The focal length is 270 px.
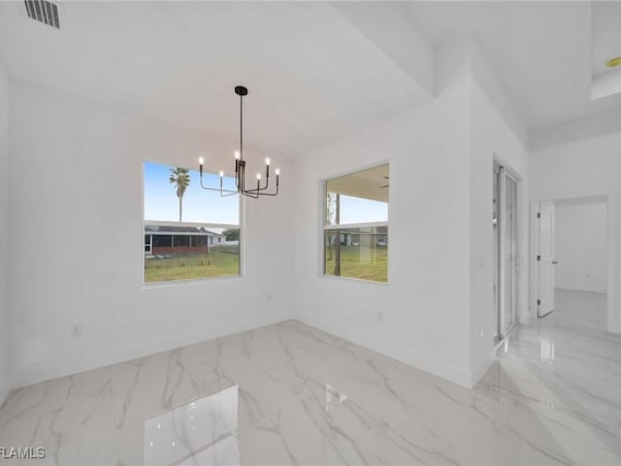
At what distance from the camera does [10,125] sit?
2.43 m

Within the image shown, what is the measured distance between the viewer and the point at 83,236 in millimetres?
2721

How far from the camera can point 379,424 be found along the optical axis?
1.82 m

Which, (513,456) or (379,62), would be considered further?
(379,62)

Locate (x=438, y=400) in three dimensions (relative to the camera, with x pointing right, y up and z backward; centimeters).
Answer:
(102, -133, -207)

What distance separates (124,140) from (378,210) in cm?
299

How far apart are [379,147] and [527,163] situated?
293 cm

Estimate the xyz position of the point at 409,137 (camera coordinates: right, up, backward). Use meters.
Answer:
(1.06, 1.02, -2.80)

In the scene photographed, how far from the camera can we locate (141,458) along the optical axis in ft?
5.18

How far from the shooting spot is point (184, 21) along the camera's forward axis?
1.75 metres

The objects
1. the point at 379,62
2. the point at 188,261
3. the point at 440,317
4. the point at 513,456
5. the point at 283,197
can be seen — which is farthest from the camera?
the point at 283,197

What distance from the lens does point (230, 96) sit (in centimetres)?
264

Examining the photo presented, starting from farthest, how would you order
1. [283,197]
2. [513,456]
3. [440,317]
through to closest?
1. [283,197]
2. [440,317]
3. [513,456]

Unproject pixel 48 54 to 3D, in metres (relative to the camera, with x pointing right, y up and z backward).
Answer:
(-1.98, 1.36, -2.10)

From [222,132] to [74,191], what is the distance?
5.49 ft

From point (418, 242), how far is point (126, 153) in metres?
3.27

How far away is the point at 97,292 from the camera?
2.78m

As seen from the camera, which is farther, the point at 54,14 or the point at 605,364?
the point at 605,364

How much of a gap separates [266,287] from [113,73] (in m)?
2.98

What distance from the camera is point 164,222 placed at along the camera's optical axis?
328 cm

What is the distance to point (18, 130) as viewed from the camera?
2.45 metres

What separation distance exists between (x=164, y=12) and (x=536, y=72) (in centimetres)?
359

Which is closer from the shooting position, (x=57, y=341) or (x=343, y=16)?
(x=343, y=16)
